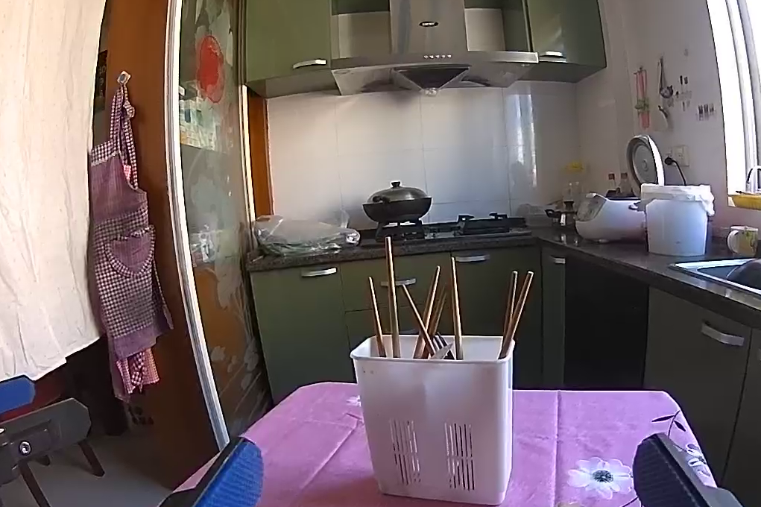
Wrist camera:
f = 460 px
Is the white plastic utensil holder at x=436, y=422 skinnier than 6 centimeters? Yes or no? no
The hanging apron doesn't move, so does the white plastic utensil holder at x=436, y=422 have to travel farther from the camera or closer to the camera to get to it? farther
Pick the hanging apron as your reference: is the white plastic utensil holder at x=436, y=422 to the left or to the right in the frame? right
On screen, must the white plastic utensil holder at x=436, y=422 move down or up to reach the hanging apron? up
